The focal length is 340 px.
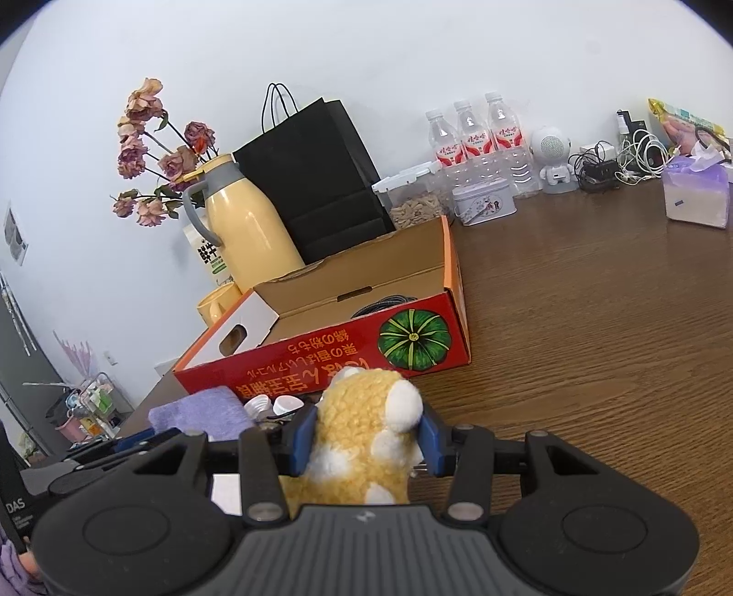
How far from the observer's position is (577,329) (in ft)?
0.819

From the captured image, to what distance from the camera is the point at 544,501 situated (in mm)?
55

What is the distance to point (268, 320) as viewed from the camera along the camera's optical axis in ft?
1.787

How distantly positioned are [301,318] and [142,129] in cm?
58.8

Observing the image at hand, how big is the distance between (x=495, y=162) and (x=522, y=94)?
176 mm

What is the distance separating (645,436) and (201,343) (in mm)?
474

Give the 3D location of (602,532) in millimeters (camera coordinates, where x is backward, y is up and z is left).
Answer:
(-42, -36, -42)

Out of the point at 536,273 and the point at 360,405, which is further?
the point at 536,273

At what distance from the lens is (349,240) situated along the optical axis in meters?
0.680

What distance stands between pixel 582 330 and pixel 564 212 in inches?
12.87

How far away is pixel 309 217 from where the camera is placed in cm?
67.7

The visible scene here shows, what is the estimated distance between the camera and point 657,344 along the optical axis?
190 mm

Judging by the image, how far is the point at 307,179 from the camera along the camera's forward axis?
632 millimetres

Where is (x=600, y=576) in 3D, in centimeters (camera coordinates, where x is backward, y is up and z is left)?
(-3.3, -3.8, -3.6)

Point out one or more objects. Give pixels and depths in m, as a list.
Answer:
- brown table (595, 344): 0.226 m
- yellow plush toy (362, 440): 0.113 m

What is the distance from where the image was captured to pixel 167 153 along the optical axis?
763 millimetres

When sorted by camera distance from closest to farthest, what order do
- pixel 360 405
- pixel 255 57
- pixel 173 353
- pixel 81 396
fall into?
pixel 360 405 → pixel 255 57 → pixel 173 353 → pixel 81 396

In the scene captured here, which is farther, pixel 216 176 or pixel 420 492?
pixel 216 176
